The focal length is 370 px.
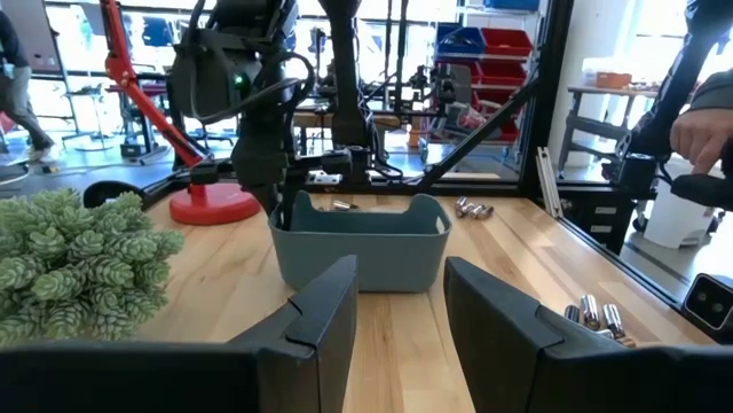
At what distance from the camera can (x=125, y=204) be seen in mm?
308

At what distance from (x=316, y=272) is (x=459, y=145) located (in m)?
0.53

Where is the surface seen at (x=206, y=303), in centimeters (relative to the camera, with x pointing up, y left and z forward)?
(-9.4, 16.7, 37.8)

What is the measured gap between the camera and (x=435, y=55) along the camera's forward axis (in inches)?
161.19

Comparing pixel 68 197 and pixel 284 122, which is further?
pixel 284 122

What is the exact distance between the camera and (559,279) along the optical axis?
19.01 inches

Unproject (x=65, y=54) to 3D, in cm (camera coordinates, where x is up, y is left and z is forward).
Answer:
(159.6, 309.0, 373.4)

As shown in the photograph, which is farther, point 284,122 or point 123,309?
point 284,122

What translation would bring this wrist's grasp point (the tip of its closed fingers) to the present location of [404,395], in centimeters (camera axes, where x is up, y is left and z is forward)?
(-11.9, -1.6, 16.9)

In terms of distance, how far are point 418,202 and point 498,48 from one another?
4482 millimetres

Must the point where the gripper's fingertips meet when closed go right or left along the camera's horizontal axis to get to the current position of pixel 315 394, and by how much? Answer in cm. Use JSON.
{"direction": "left", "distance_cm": 1.9}

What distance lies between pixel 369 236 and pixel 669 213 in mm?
4026

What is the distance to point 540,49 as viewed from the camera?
735mm

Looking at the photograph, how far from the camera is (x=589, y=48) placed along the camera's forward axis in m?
4.04

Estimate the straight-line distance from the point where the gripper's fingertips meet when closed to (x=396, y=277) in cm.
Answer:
29.8

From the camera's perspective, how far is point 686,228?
3.32 meters

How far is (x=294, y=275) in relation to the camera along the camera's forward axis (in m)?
0.40

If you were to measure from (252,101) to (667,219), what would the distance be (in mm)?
4145

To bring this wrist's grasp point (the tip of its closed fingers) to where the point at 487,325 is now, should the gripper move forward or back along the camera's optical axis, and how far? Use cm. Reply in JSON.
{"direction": "back", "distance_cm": 3.3}

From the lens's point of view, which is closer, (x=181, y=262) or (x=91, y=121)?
(x=181, y=262)

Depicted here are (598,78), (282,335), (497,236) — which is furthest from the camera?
(598,78)

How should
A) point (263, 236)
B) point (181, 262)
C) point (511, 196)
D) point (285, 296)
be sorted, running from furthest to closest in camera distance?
1. point (511, 196)
2. point (263, 236)
3. point (181, 262)
4. point (285, 296)

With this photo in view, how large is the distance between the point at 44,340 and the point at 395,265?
288 millimetres

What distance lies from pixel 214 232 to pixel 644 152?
3.005 feet

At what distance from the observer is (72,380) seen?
0.04m

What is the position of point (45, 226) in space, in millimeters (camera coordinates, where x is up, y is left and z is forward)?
(-10, 224, 254)

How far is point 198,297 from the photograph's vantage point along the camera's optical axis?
1.276 ft
